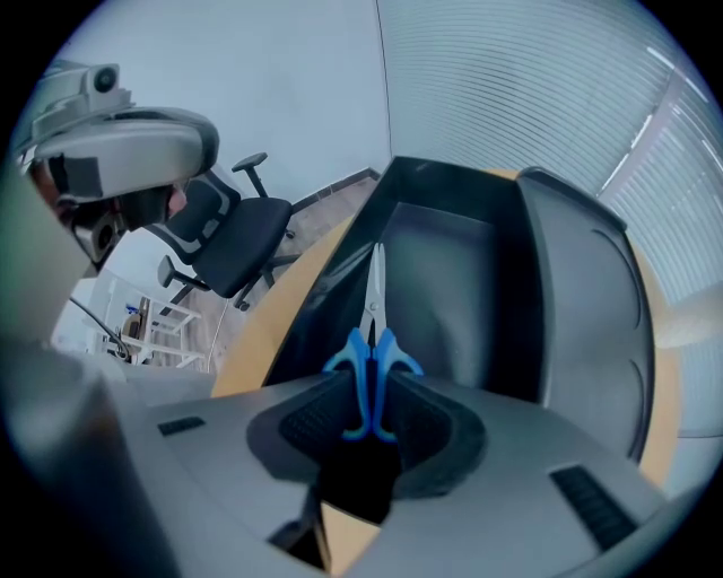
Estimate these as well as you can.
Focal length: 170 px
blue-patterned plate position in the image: Not in the image
